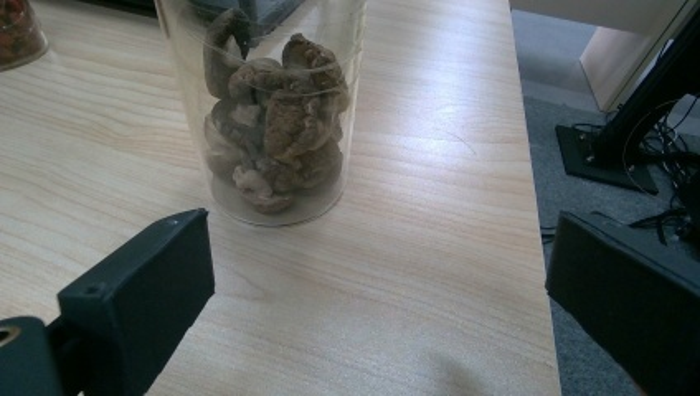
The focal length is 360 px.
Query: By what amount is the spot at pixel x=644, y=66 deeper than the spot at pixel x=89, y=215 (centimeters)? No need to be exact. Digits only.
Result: 128
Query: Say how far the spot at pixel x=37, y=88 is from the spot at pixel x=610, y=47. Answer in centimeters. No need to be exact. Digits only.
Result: 208
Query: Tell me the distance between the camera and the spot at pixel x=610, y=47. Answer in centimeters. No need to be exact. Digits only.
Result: 163
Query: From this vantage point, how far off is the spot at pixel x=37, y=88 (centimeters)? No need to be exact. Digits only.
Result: 20
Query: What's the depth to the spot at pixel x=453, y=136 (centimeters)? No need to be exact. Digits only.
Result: 21
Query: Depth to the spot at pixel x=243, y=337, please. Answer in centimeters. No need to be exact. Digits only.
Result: 12
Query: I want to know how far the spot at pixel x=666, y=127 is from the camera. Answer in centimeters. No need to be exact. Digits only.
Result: 142
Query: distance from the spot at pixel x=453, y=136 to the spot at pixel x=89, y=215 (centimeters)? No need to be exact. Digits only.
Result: 18
